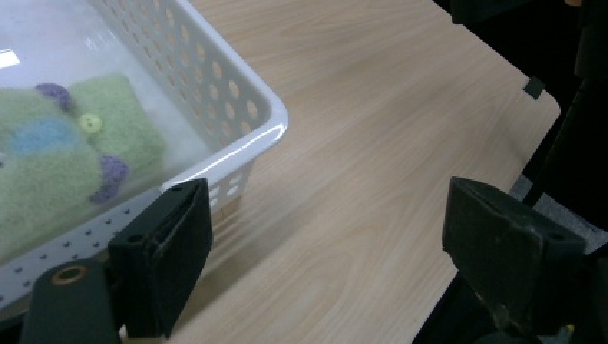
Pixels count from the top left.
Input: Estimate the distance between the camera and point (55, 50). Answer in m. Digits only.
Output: 0.219
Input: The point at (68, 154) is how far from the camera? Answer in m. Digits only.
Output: 0.138
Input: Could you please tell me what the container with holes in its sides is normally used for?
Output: Holding and organizing small items
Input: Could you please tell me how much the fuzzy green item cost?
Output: I'm sorry, but I can't tell its price from the photo.
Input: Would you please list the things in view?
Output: White basket, fuzzy green item with purple and blue patches, wood-grain table, black gripper fingers
